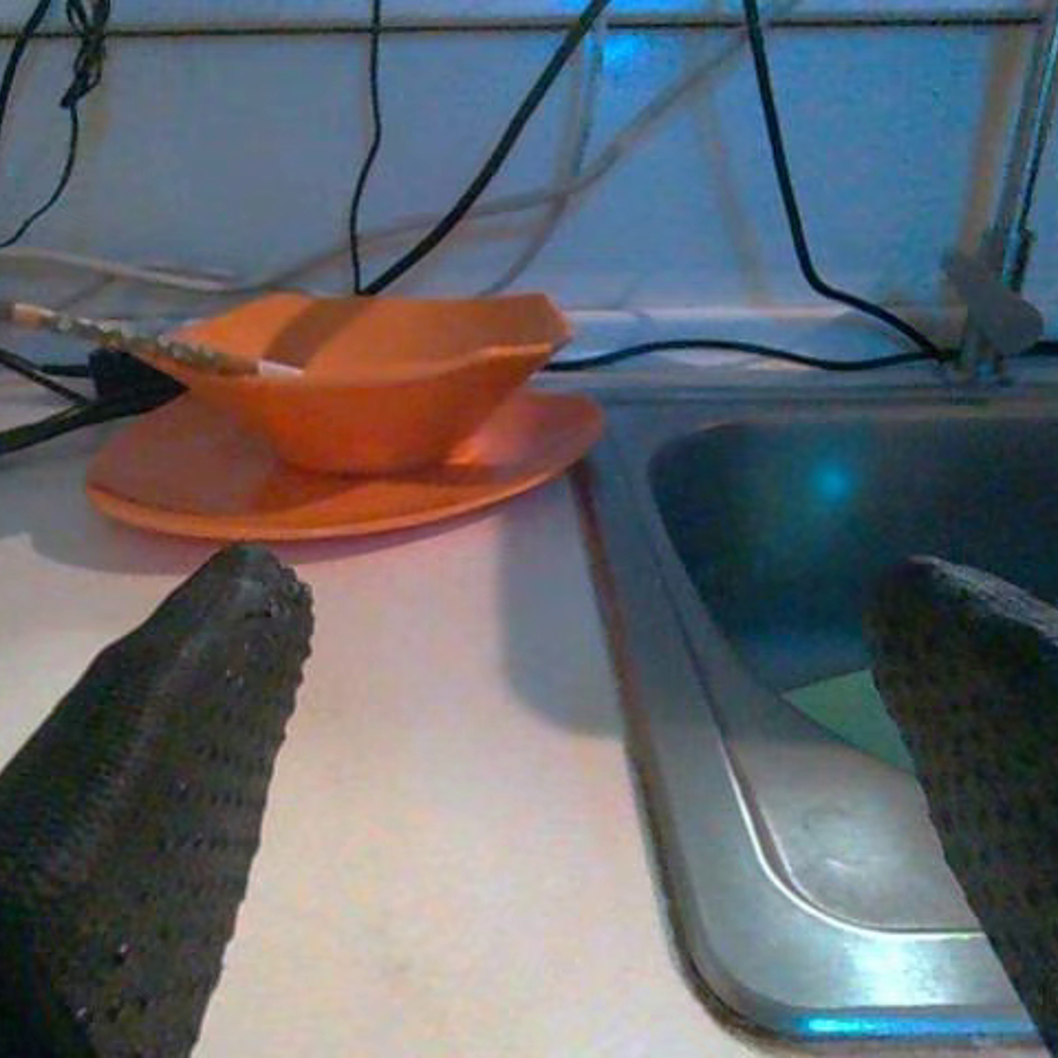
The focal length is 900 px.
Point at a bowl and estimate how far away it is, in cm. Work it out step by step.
Location: (433, 391)
Edge pixels: (181, 382), (521, 385)
Size in the image = √((521 − 181)² + (385 − 382)²) = 340 px
Actual size ≈ 13.4 cm
Distance from the camera = focal length × actual size / size in the image = 900 × 13.4 / 340 = 35.5 cm
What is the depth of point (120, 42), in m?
0.498
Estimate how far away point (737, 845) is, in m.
0.191
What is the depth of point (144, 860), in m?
0.064
